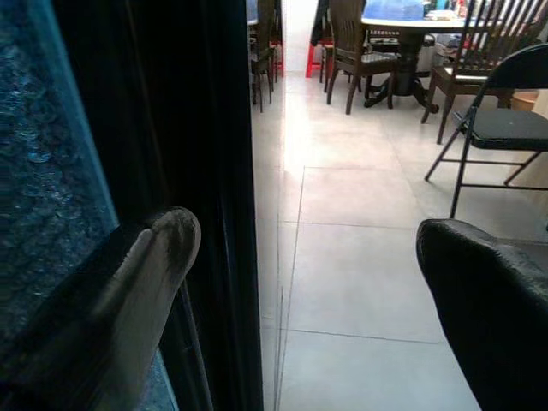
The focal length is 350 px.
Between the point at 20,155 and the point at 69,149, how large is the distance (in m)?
0.02

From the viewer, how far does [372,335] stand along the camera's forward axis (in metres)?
0.99

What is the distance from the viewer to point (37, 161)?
0.17 meters

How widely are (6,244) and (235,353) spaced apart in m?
0.21

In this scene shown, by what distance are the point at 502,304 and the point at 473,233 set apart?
0.74 inches

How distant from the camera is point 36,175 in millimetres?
177

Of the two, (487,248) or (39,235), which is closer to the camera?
(487,248)

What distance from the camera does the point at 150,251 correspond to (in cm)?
7.4

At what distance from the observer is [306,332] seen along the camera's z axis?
1.00 m

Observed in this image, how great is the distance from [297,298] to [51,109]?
1006mm

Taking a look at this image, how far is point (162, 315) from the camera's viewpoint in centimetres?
7.9

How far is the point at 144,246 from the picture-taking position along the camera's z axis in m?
0.07

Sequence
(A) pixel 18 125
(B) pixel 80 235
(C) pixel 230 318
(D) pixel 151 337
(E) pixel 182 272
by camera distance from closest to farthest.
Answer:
(D) pixel 151 337
(E) pixel 182 272
(A) pixel 18 125
(B) pixel 80 235
(C) pixel 230 318

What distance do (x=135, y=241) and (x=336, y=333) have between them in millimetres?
1021

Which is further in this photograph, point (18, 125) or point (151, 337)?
point (18, 125)

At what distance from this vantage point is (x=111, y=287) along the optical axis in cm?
6.2

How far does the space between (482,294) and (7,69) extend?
192 mm

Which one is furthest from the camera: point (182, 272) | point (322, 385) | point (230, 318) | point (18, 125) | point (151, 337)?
point (322, 385)

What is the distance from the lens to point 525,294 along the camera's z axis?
0.204 feet

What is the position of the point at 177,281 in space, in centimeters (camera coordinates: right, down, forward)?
(-2.6, 2.1, 9.2)

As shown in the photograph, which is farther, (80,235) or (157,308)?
(80,235)

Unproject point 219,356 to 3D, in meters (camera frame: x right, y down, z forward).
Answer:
(-0.048, 0.137, 0.309)

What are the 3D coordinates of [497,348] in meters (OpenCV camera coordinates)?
(0.045, 0.029, 0.069)
